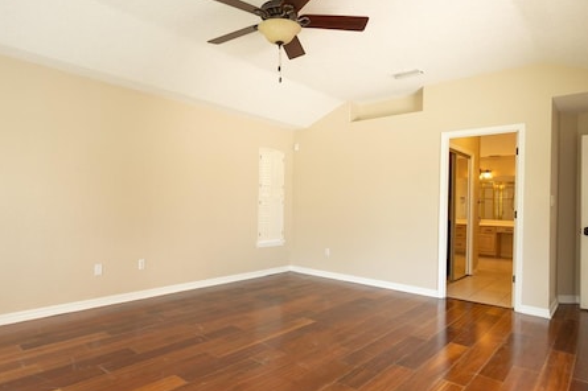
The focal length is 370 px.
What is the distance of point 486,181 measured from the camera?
994 centimetres

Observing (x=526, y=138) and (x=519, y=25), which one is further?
(x=526, y=138)

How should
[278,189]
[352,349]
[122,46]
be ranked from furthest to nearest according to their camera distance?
[278,189] → [122,46] → [352,349]

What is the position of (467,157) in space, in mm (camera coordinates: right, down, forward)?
(3016, -634, 6817)

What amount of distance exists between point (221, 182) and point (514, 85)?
3908mm

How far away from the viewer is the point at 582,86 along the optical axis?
13.8 ft

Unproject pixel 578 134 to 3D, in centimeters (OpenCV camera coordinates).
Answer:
(365, -77, 513)

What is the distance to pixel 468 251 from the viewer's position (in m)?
6.86

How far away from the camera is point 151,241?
4.62m

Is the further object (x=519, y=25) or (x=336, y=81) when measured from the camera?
(x=336, y=81)

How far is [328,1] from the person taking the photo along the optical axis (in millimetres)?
3207

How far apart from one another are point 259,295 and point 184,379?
2439 millimetres

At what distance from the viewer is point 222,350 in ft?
9.79

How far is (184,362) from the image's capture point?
273 cm

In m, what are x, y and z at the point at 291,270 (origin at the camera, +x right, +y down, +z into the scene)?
(-0.07, 1.37, 6.65)

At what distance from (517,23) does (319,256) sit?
4.09m

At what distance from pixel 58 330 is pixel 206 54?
10.6 ft

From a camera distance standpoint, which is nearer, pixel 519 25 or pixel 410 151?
pixel 519 25

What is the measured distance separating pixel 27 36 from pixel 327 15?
2.64 metres

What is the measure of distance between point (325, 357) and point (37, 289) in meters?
3.01

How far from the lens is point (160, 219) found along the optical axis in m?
4.73

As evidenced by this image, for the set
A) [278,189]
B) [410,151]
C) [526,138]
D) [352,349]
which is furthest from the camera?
[278,189]

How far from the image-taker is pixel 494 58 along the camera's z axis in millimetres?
4300
